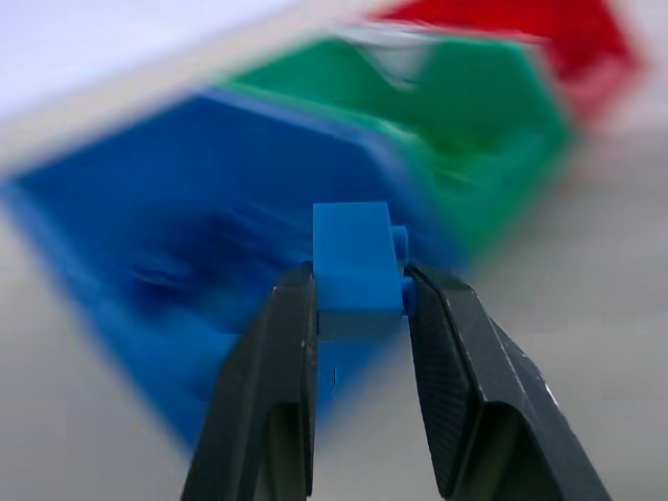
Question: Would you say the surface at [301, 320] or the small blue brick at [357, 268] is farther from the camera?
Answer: small blue brick at [357, 268]

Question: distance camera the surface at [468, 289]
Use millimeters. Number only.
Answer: 77

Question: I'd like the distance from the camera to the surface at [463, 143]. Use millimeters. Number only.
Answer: 264

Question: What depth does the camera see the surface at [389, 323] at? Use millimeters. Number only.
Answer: 89

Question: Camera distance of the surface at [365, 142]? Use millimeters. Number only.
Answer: 157

